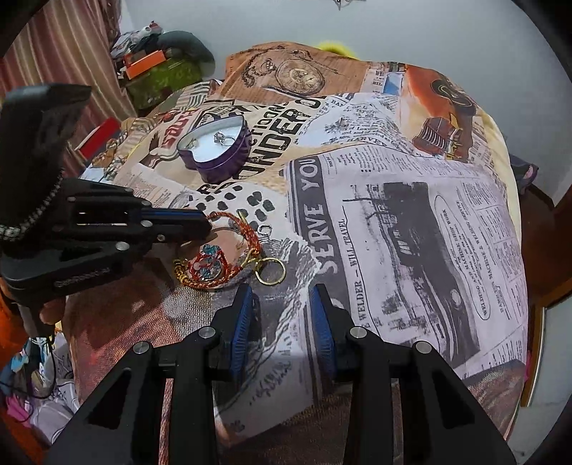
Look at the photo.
the spot at pixel (328, 346) distance to camera: 7.5 cm
range to the spot at pixel (367, 232): 16.0 cm
the spot at pixel (365, 178) depth value: 18.9 cm
est. distance the spot at pixel (367, 232) to the spot at pixel (160, 138): 36.3 cm
